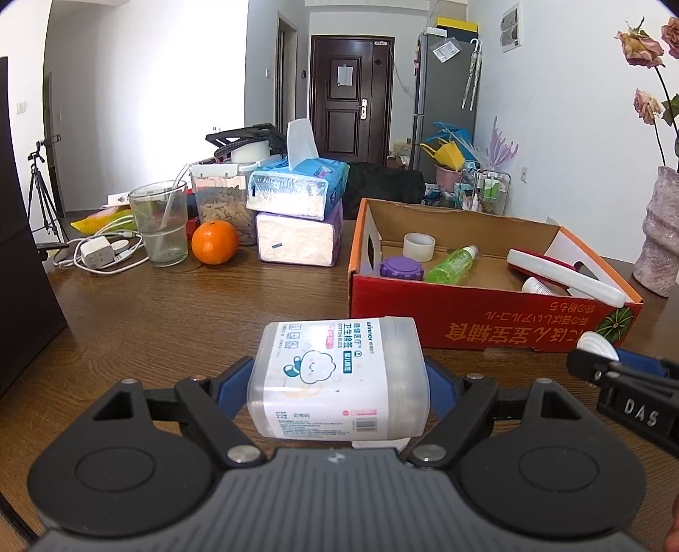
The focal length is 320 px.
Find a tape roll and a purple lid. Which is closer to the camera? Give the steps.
Tape roll: pixel (418, 246), depth ~ 41.7 cm
Purple lid: pixel (394, 267), depth ~ 37.1 cm
Compare the depths: 37.1 < 41.7
Closer: purple lid
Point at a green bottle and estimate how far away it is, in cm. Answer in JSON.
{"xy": [449, 271], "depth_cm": 34.6}
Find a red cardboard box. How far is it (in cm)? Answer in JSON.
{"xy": [486, 311], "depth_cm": 24.7}
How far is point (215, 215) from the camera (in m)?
0.44
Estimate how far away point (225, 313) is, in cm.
31.5
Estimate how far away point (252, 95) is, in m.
2.36
